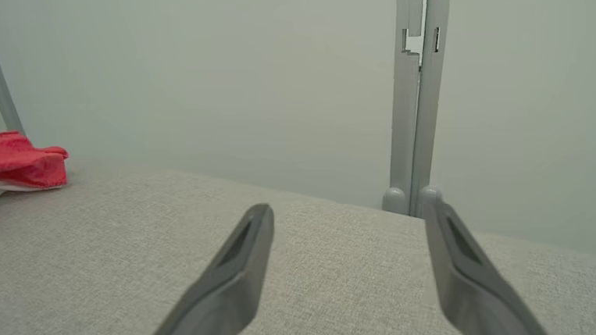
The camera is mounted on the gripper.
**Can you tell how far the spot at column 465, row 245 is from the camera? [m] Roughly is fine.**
0.09

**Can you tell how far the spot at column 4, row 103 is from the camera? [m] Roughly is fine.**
0.96

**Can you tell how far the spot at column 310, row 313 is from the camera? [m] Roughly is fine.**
0.24

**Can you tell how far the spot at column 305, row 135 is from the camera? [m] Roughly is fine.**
0.68

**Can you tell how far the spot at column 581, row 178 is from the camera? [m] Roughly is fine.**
0.52

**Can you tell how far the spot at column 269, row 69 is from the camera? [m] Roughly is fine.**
0.65

